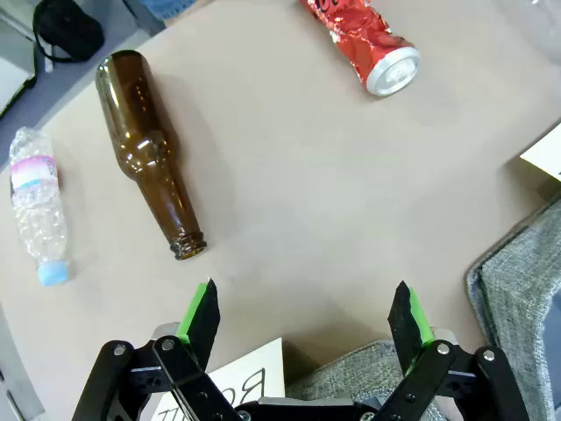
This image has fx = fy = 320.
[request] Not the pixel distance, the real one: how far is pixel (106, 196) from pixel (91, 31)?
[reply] about 1.604 metres
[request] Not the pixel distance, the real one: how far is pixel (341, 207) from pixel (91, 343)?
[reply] about 0.276 metres
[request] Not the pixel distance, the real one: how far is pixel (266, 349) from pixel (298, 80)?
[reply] about 0.221 metres
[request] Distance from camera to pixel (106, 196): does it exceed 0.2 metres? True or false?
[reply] true
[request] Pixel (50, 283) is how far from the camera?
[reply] about 0.243 metres
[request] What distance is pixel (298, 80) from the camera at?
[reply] about 0.255 metres
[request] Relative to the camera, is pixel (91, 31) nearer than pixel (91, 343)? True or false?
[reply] false
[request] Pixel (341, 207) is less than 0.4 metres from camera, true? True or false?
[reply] true
